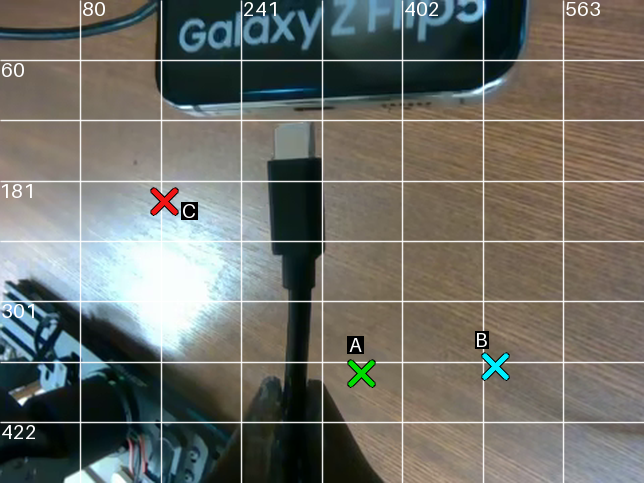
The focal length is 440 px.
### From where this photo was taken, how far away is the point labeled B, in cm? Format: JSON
{"value_cm": 24.2}

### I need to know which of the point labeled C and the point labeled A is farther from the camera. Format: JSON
{"value": "point labeled C"}

